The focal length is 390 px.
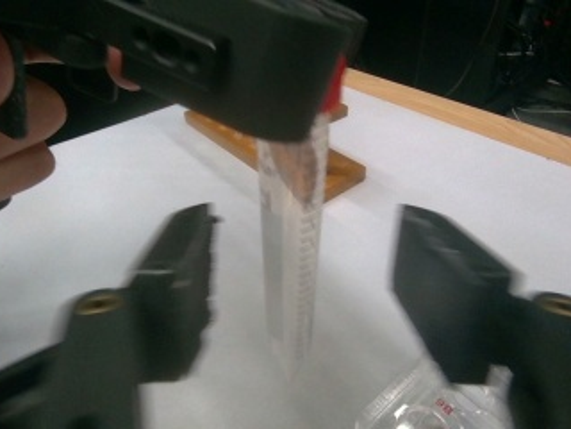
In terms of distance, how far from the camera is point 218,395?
217 mm

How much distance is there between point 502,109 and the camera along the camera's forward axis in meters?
1.668

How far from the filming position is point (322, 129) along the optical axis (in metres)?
0.084

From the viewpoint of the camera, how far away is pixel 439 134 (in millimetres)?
430

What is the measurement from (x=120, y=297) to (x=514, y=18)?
198.0 centimetres

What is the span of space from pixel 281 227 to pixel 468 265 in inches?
1.75

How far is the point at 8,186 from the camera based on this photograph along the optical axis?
128 mm

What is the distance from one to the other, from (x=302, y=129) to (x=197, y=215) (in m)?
0.039

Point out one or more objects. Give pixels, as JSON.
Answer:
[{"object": "clear tube", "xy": [293, 233]}]

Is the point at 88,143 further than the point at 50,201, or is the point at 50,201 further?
the point at 88,143

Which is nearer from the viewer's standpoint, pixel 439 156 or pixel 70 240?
pixel 70 240

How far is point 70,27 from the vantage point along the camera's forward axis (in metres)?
0.068

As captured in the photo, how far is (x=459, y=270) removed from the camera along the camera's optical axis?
0.240 feet

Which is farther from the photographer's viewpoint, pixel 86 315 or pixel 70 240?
pixel 70 240

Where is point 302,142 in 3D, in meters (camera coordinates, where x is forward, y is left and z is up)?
(0.077, -0.003, 0.014)

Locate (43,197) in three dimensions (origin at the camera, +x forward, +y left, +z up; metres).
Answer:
(0.377, 0.244, 0.017)

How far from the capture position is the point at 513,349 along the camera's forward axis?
6.6 centimetres

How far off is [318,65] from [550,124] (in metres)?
1.959
